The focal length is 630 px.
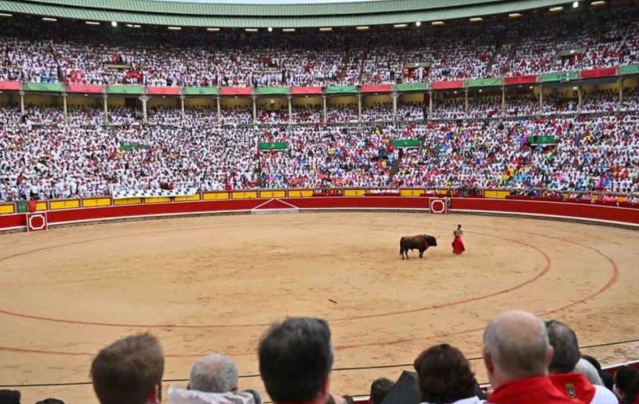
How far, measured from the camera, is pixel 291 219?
36.6 metres

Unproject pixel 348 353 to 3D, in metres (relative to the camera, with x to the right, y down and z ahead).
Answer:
(0.56, 2.89, 11.87)

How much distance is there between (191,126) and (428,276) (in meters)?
38.7

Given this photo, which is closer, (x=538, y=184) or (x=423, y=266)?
(x=423, y=266)

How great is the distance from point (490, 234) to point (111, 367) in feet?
87.9

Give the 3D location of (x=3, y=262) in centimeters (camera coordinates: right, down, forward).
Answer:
(-1162, 223, 2354)

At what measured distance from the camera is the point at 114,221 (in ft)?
124

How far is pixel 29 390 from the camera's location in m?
10.5

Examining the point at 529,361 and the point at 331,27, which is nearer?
the point at 529,361

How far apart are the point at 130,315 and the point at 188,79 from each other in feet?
146

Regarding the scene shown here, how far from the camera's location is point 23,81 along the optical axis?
4962 centimetres

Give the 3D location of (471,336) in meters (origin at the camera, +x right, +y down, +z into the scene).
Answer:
(3.11, 2.74, 12.61)

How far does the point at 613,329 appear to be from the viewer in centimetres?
1293

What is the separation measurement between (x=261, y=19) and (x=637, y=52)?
105 ft

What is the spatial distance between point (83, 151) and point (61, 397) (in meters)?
39.0

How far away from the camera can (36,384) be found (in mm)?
10764

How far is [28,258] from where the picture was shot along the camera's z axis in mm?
24254

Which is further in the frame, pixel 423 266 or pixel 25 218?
pixel 25 218

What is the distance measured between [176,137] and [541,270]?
37794 mm

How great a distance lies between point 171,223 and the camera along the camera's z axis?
119 feet

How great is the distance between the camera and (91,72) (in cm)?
5439

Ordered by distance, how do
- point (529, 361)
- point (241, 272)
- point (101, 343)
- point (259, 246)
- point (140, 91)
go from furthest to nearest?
point (140, 91) → point (259, 246) → point (241, 272) → point (101, 343) → point (529, 361)

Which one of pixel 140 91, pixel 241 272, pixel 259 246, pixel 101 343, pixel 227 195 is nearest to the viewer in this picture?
pixel 101 343
